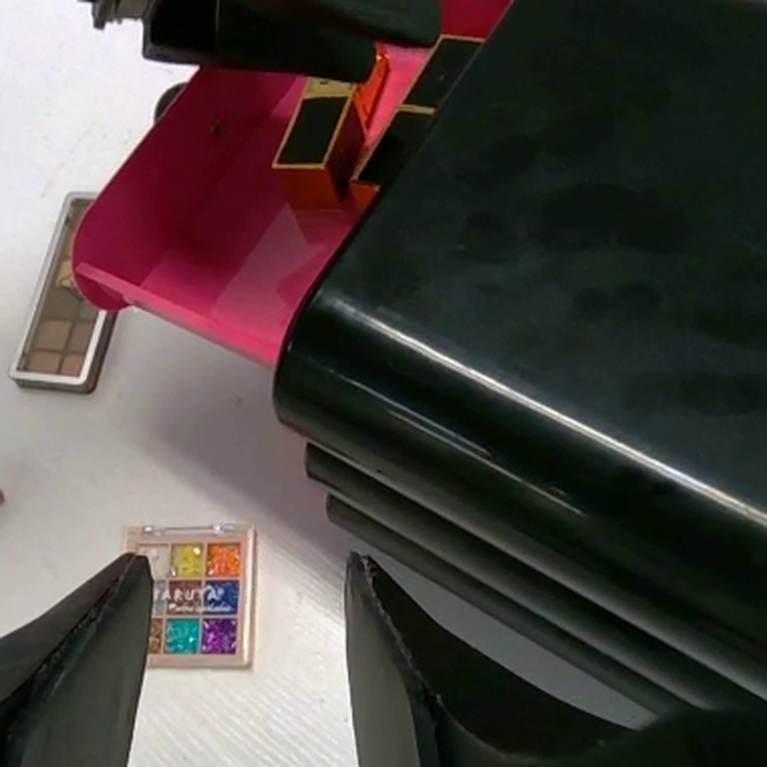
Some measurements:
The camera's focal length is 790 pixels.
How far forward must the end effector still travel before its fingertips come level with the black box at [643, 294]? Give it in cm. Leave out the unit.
9.2
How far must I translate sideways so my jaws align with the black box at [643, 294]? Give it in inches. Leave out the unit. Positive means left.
-4.0
